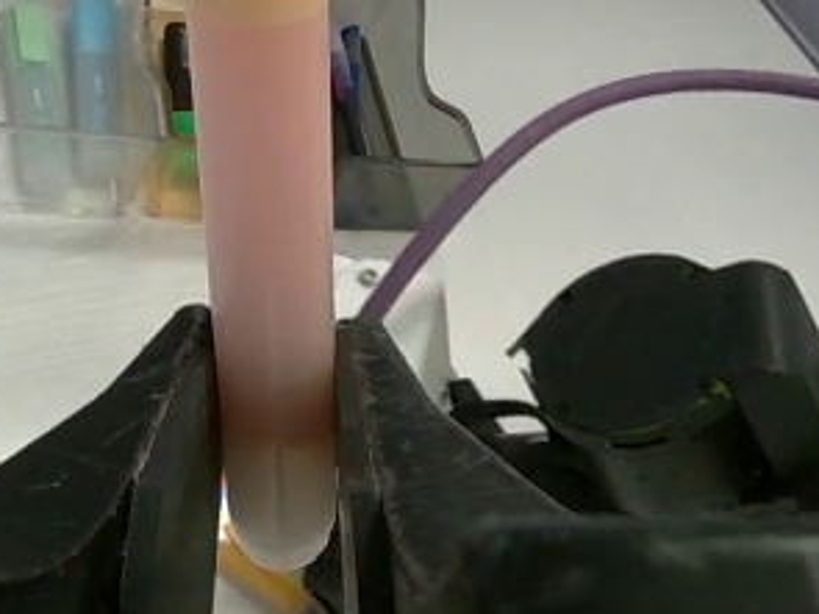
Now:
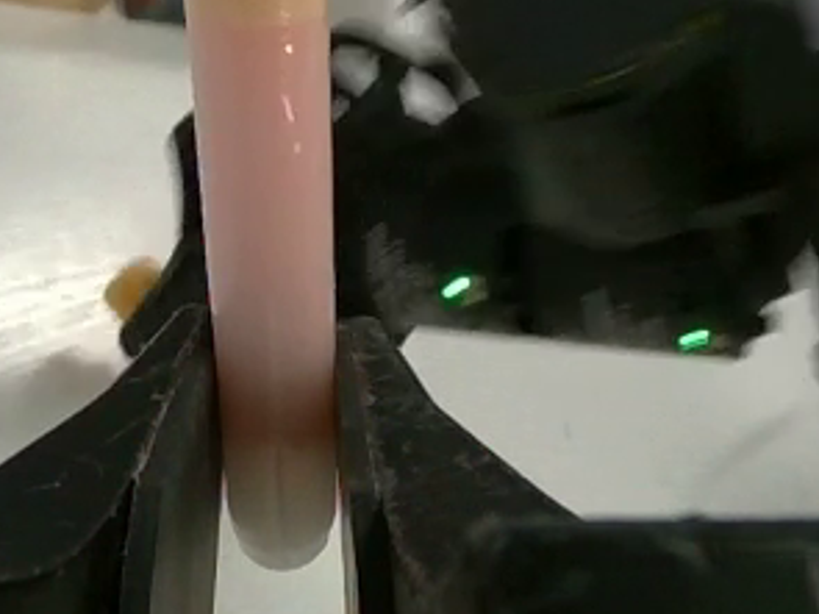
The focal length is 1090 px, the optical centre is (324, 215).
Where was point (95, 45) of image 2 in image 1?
hidden
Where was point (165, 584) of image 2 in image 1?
on the gripper
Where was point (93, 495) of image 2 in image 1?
on the gripper
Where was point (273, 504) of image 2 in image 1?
on the gripper
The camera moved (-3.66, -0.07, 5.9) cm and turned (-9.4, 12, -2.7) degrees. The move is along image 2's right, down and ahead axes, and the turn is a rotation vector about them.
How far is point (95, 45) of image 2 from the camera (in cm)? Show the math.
Match in image 1: hidden, so can't triangulate
Depth ≈ 47.1 cm
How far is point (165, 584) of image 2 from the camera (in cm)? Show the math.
Match in image 1: it moves with the camera, so can't triangulate
Depth ≈ 6.3 cm
